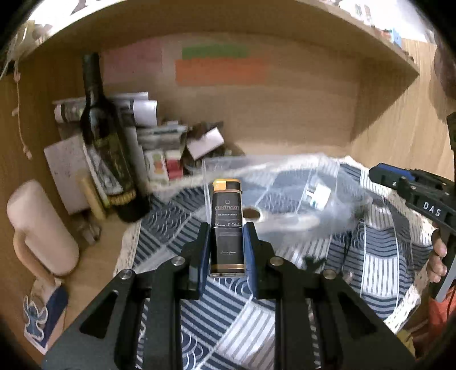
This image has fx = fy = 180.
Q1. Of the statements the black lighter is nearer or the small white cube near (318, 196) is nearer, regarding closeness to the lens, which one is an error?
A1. the small white cube is nearer

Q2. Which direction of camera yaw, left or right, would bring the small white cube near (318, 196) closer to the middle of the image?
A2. right

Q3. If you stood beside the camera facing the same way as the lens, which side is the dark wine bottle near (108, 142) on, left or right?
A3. left

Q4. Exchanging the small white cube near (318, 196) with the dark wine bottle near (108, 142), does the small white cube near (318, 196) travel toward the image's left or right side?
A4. left

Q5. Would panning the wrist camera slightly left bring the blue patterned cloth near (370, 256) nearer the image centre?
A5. no

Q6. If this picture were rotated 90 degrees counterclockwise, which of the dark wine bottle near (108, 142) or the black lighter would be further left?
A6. the dark wine bottle

